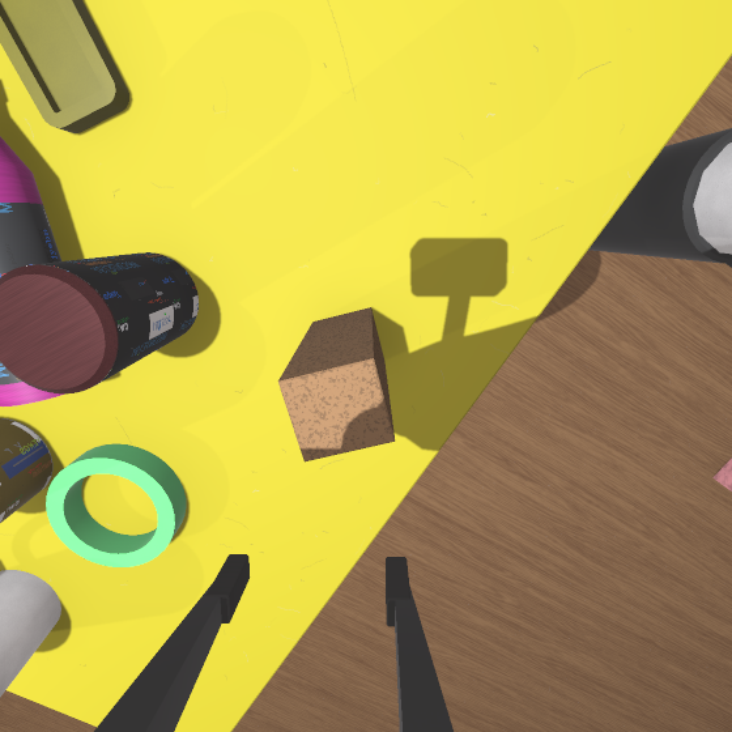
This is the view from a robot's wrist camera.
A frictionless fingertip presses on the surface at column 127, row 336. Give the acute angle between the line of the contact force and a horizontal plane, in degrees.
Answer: Approx. 0 degrees
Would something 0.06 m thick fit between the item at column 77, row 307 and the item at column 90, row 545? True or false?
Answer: True
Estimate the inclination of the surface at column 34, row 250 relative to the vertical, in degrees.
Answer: Approx. 17 degrees
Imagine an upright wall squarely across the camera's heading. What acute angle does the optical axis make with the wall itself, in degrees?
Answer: Approx. 17 degrees
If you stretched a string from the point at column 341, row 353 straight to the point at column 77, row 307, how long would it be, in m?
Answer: Approx. 0.13 m
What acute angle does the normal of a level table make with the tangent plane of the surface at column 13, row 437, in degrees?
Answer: Approx. 0 degrees
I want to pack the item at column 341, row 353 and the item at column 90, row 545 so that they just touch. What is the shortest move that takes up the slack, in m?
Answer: Approx. 0.16 m
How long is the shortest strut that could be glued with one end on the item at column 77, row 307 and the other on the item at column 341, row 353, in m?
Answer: Approx. 0.09 m
